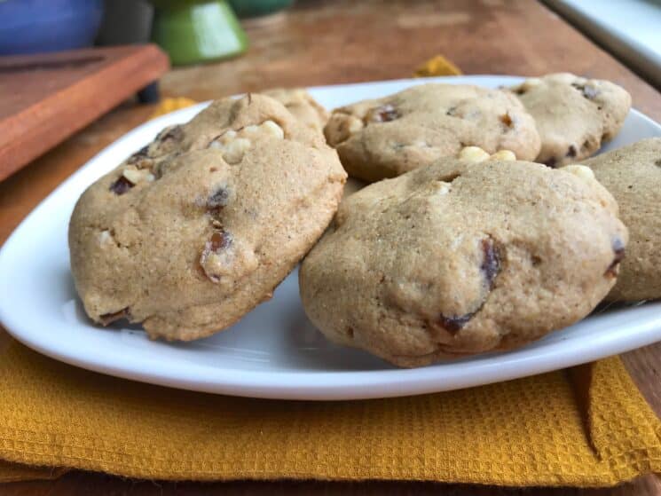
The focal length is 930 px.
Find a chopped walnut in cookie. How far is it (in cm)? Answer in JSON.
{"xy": [244, 139], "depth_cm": 20.6}
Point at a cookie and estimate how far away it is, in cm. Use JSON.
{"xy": [464, 258], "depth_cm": 16.8}
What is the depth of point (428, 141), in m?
0.217
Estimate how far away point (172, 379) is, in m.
0.173
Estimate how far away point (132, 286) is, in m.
0.193
